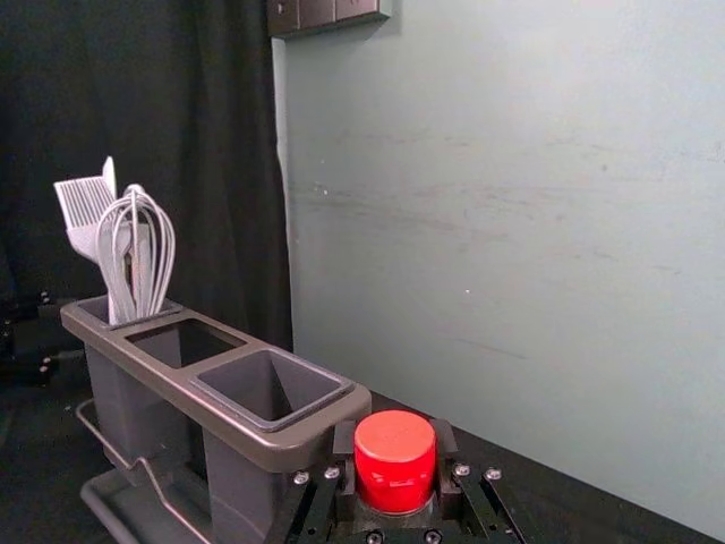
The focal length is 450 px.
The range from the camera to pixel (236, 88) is 0.85 m.
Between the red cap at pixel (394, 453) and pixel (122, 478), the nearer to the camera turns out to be the red cap at pixel (394, 453).
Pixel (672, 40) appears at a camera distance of 0.51 m.
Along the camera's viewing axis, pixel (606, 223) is 0.60 m out.
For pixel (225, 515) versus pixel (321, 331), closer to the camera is pixel (225, 515).
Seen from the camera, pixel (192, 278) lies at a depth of 0.91 m.
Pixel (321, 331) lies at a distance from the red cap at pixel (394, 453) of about 0.89 m.
